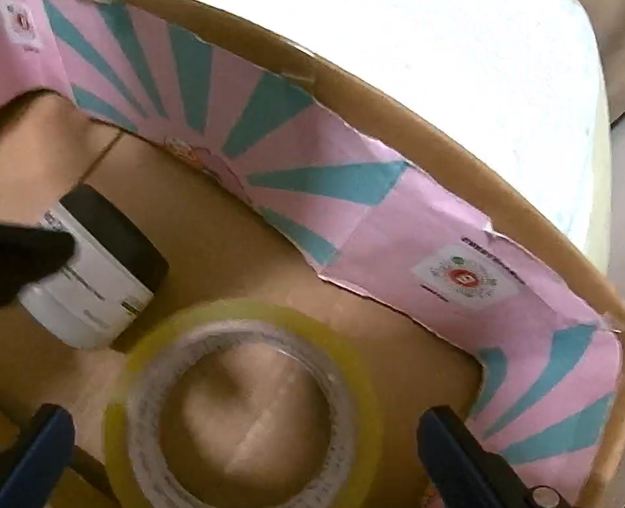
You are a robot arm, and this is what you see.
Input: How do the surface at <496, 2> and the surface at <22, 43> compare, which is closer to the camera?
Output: The surface at <22, 43>.
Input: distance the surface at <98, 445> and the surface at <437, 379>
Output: 5.9 inches.
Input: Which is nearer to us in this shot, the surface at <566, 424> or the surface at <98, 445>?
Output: The surface at <566, 424>.
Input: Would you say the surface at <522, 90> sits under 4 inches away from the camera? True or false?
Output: False.
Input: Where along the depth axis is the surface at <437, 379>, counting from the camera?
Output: 6.8 inches.
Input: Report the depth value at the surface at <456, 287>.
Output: 5.3 inches.
